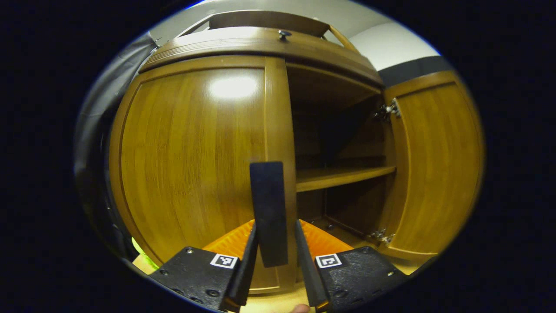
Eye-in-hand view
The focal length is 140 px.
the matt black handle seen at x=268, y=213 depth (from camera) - 4.4 in
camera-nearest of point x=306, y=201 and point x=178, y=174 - point x=178, y=174
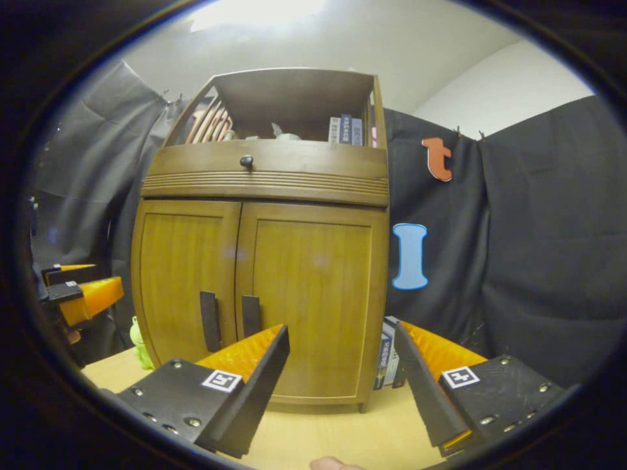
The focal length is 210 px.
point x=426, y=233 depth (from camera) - 31.3 in
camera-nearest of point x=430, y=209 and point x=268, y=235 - point x=268, y=235
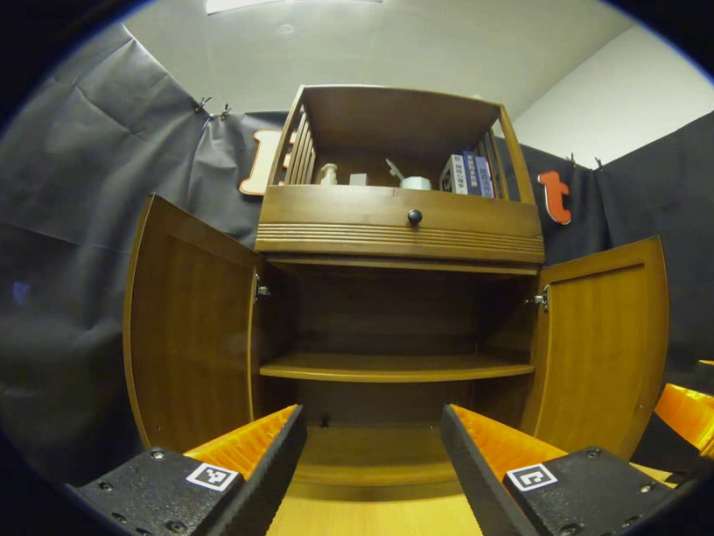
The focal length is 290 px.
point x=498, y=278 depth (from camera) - 21.1 in
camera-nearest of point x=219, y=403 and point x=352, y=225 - point x=219, y=403
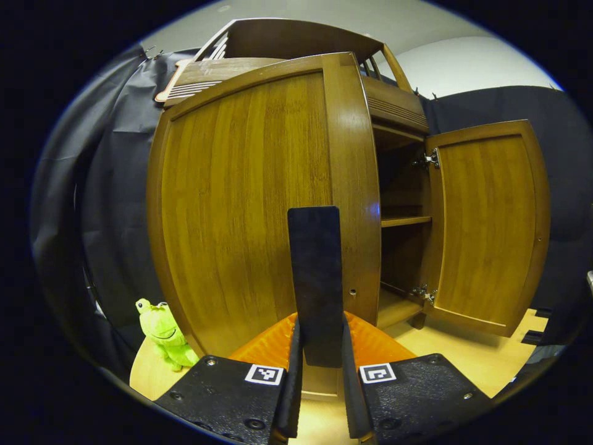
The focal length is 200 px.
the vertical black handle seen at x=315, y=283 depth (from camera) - 4.2 in
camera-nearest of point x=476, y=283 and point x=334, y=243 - point x=334, y=243
